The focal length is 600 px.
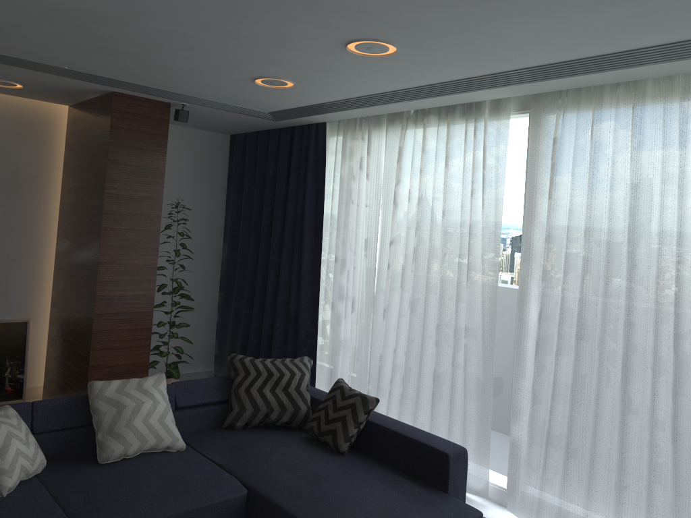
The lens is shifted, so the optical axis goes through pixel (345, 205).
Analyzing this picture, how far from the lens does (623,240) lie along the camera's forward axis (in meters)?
3.22

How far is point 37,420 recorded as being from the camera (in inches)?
126

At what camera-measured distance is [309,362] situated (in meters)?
4.18

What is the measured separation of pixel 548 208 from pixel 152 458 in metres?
2.63

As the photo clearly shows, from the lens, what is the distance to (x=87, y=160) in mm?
4706

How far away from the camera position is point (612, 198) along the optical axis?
127 inches

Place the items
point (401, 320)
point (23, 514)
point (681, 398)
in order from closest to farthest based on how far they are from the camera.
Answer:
1. point (23, 514)
2. point (681, 398)
3. point (401, 320)

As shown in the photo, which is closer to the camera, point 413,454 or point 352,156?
point 413,454

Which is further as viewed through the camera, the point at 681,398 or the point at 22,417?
the point at 22,417

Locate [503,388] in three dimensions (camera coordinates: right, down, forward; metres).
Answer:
(1.01, 1.18, 3.83)

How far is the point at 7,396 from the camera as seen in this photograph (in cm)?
496

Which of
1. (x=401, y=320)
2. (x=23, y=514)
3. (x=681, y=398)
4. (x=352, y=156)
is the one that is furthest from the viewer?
(x=352, y=156)

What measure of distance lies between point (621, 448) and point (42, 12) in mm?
3547

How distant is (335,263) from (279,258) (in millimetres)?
768

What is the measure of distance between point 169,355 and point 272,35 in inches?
159

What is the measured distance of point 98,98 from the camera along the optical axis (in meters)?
4.62

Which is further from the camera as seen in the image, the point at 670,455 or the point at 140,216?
the point at 140,216

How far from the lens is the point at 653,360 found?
3012 millimetres

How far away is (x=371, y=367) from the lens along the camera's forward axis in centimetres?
458

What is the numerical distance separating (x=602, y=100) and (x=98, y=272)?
3563 mm

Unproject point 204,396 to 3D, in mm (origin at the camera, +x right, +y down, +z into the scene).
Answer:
(-920, 1240, 3880)

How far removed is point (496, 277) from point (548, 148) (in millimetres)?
868

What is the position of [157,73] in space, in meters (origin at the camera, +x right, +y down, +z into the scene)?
(-1.19, -0.83, 3.77)
